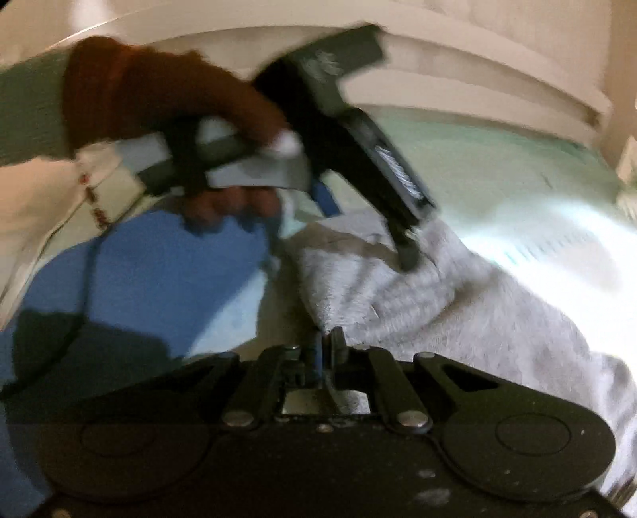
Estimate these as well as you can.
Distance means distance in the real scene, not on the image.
Q: Pixel column 425, row 63 and pixel column 557, row 260: distance? Tell me briefly.
A: 0.469 metres
Q: 0.03 metres: is pixel column 270, row 428 farther than that from the camera? Reply YES or NO.
A: YES
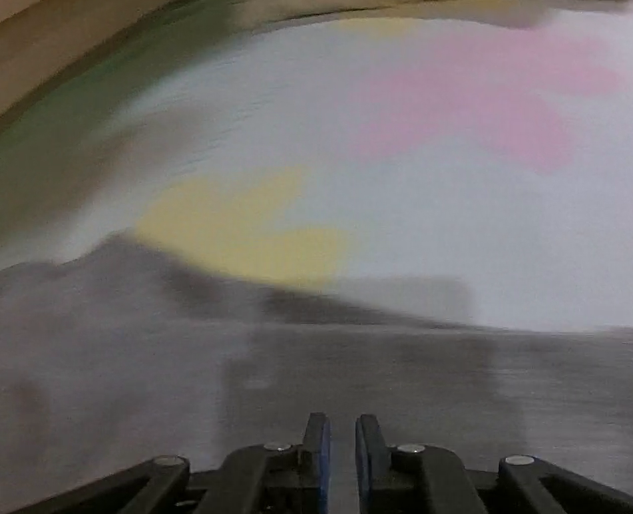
Q: Pixel column 291, row 188 and pixel column 381, row 359: distance? Tell me briefly.
A: 0.162 metres
Q: 0.34 metres: is pixel column 263, row 357 farther than that from the camera? Reply YES or NO.
A: NO
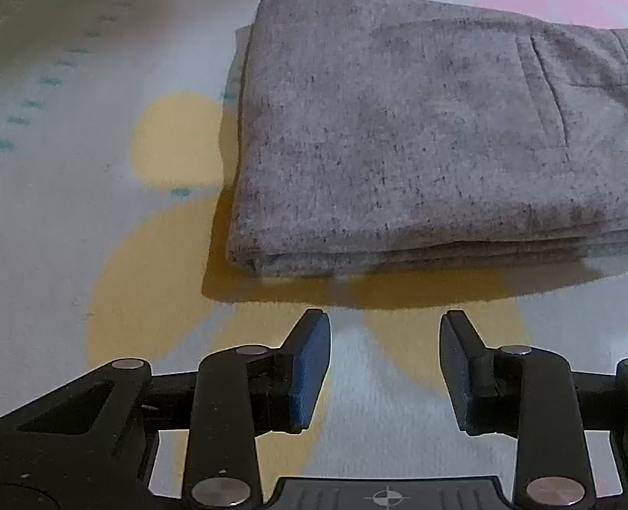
Q: Pixel column 363, row 322 and pixel column 497, row 207: distance? Tell me briefly.
A: 0.083 metres
Q: 0.1 metres: is pixel column 363, row 322 farther than that from the camera? Reply YES or NO.
A: YES
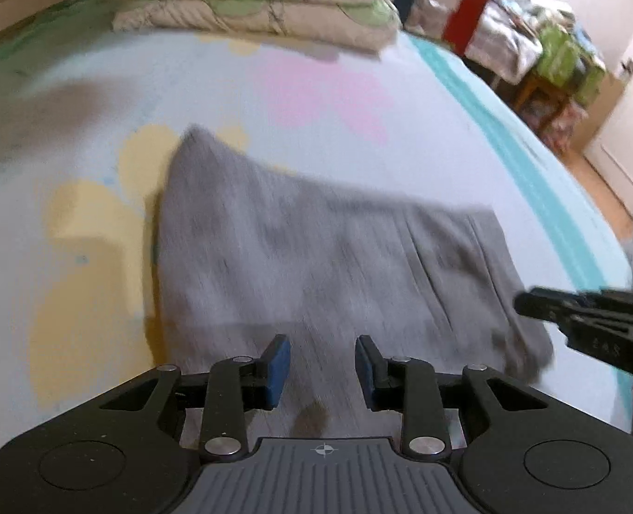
Q: Pixel column 426, row 63 and pixel column 351, row 392: distance? Tell me briefly.
A: 0.906 metres
Q: 0.63 metres: is pixel column 316, row 98 farther than that from the camera? Reply YES or NO.
A: NO
